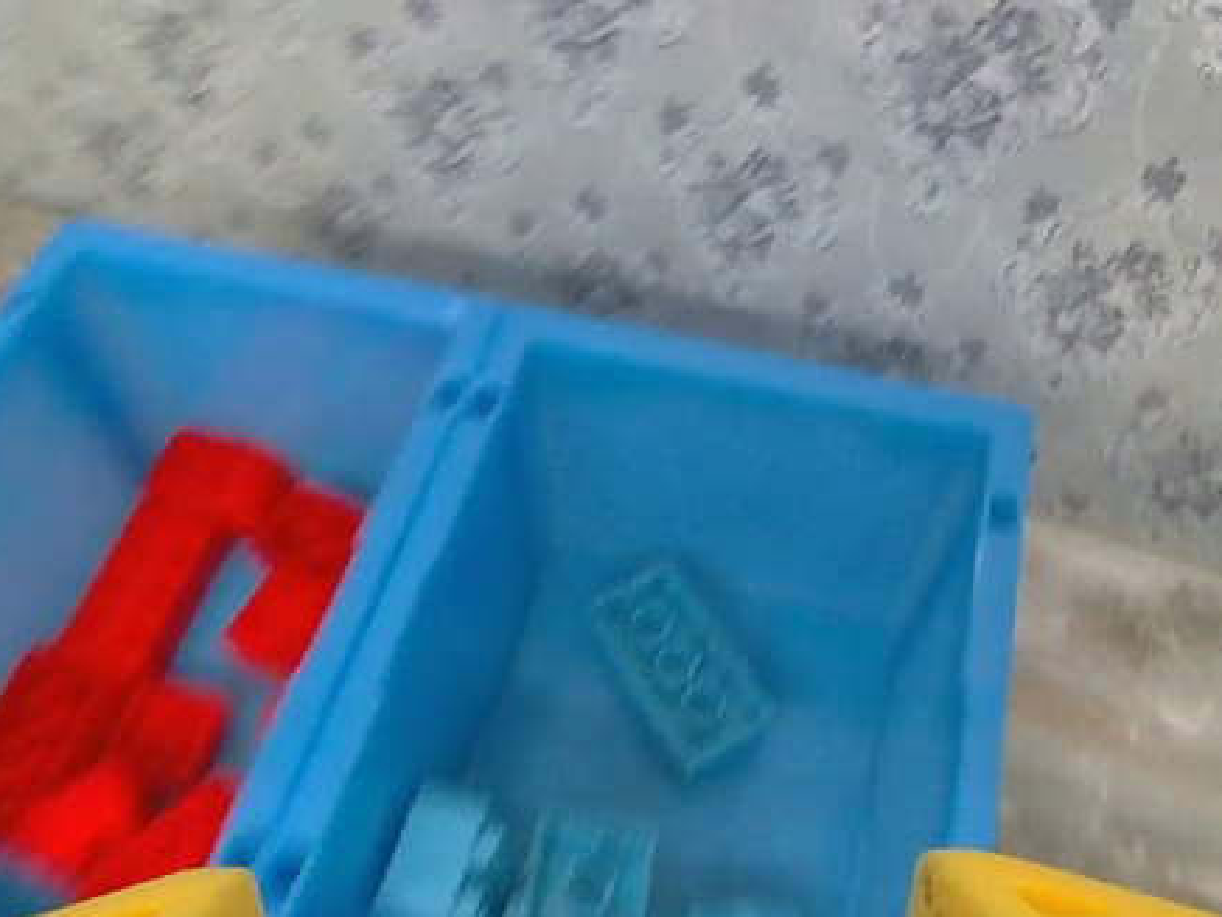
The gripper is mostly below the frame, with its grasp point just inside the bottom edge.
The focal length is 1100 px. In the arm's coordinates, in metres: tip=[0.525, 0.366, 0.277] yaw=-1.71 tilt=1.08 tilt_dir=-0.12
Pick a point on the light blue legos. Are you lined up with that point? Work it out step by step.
Light blue legos: pixel (682, 663)
Where the gripper would land, going straight down: below the picture
Error right in the picture ≈ 0.027 m
Error up in the picture ≈ 0.148 m
Picture right, in the arm's axes = (cos(yaw), sin(yaw)) = (cos(-1.71), sin(-1.71)) = (-0.139, -0.990)
Picture up, in the arm's axes = (-sin(yaw), cos(yaw)) = (0.990, -0.139)
Move = error right * picture right + error up * picture up = 0.027 * (-0.139, -0.990) + 0.148 * (0.990, -0.139) = (0.143, -0.047) m
Goal = tip + move = (0.525, 0.366) + (0.143, -0.047) = (0.668, 0.319) m
Length of the move = sqrt(0.143^2 + (-0.047)^2) = 0.151 m
Lined up (within 0.02 m)? 0.151 >= 0.02, so no
